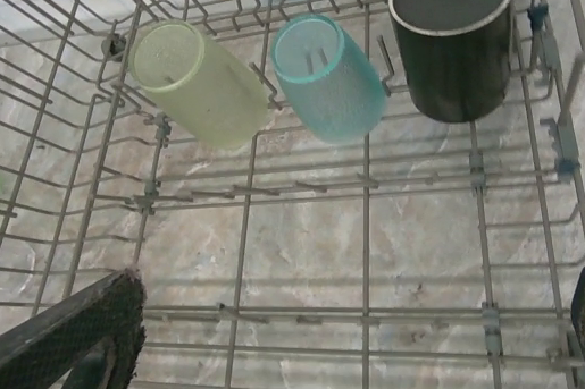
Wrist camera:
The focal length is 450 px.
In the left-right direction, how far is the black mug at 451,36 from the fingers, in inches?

right 2 inches

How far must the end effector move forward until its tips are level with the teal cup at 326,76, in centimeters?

22 centimeters

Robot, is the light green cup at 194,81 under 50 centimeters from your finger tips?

yes

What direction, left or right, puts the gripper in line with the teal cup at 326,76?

left

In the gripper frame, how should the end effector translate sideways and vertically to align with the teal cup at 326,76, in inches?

left 1 inch, then down 1 inch

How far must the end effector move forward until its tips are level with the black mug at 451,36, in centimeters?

20 centimeters

